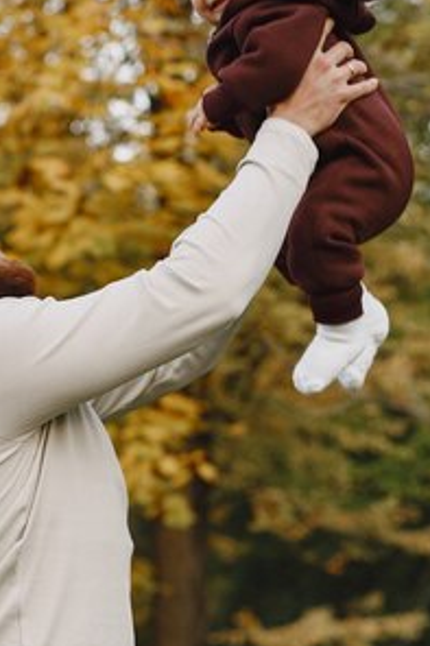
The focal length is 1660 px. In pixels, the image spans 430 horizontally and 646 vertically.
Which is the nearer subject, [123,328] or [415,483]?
[123,328]

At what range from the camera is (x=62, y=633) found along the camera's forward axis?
230 cm

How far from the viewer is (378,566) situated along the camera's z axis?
87.1ft

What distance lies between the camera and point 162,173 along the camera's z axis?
22.6 ft

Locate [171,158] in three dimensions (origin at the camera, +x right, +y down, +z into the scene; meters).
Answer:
(-0.20, -0.75, 7.47)

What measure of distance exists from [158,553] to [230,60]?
30.5 feet

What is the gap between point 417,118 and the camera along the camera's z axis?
9.42 meters

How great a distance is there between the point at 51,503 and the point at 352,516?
1155 centimetres

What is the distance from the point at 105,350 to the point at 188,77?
543cm

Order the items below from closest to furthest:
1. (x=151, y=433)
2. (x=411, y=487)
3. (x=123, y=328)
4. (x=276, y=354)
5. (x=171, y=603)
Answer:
(x=123, y=328)
(x=151, y=433)
(x=276, y=354)
(x=171, y=603)
(x=411, y=487)

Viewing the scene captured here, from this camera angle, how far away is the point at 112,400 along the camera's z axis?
2650 mm

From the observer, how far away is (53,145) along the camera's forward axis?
295 inches

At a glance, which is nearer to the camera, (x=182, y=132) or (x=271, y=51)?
(x=271, y=51)

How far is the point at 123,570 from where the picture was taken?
241cm

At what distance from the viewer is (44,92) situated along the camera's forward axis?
701 cm

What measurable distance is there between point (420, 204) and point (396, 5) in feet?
4.51

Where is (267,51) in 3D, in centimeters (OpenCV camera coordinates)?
(8, -40, 243)

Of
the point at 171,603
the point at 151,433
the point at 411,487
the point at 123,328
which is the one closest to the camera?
the point at 123,328

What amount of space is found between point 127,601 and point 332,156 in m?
0.74

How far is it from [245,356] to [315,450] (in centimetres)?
241

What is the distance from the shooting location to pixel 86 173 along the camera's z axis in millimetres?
7452

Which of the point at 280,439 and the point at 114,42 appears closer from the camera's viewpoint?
the point at 114,42

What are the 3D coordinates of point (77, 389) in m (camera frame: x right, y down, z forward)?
(-0.19, 0.09, 2.24)
